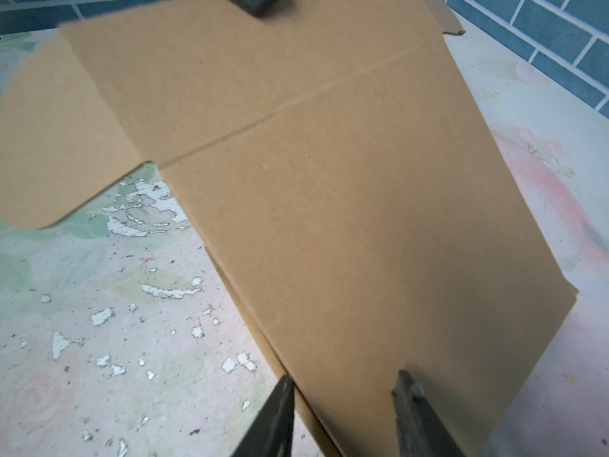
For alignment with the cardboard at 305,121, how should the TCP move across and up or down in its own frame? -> It's 1.4 cm left and 8.1 cm up in the gripper's frame.
